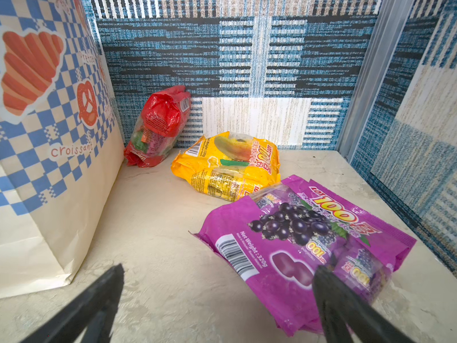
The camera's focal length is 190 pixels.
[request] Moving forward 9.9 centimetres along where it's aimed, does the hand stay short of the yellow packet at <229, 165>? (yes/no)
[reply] yes
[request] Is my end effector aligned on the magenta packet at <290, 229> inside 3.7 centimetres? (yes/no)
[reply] no
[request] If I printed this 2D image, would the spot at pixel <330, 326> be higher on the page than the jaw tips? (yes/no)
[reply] No.
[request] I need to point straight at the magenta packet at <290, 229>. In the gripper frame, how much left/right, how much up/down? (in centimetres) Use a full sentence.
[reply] The sideways and vertical offset from the gripper's axis to the magenta packet at <290, 229> is 7.6 centimetres to the right and 5.2 centimetres down.
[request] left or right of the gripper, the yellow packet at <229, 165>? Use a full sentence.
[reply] Horizontally, the yellow packet at <229, 165> is offset from the gripper to the right.
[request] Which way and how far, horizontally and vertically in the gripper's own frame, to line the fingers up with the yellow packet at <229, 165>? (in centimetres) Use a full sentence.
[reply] Aligning the claw with the yellow packet at <229, 165> in the gripper frame takes 2.3 centimetres to the right and 5.3 centimetres down.
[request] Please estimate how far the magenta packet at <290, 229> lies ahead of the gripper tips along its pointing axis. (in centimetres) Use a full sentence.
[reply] The approach depth from the fingertips to the magenta packet at <290, 229> is about 8.7 centimetres.
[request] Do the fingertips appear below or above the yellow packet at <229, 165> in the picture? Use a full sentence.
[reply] In the picture, the fingertips are below the yellow packet at <229, 165>.
